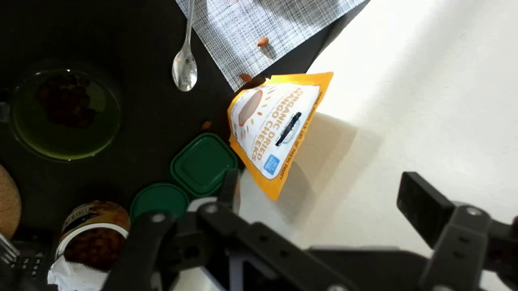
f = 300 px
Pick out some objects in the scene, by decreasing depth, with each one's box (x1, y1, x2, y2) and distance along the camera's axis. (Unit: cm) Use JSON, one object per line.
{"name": "green plastic lid", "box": [170, 133, 238, 197], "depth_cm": 46.7}
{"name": "green plastic lid", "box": [130, 183, 189, 222], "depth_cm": 46.2}
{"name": "gray woven placemat", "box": [193, 0, 364, 91], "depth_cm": 43.3}
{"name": "metal spoon", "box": [172, 0, 197, 92], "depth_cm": 39.3}
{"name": "black remote control", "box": [10, 228, 53, 285], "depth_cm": 38.6}
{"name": "metal fork", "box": [0, 232, 20, 266], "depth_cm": 37.0}
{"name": "round cork coaster", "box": [0, 165, 21, 238], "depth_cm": 36.6}
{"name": "orange snack bag", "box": [227, 72, 333, 200], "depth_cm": 35.7}
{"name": "glass cup", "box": [0, 60, 121, 161], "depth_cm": 34.9}

